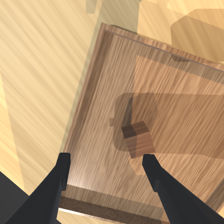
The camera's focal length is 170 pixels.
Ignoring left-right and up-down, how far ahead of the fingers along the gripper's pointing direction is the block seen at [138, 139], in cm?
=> 3.6
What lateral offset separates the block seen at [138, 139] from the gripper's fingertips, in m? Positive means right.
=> 0.028
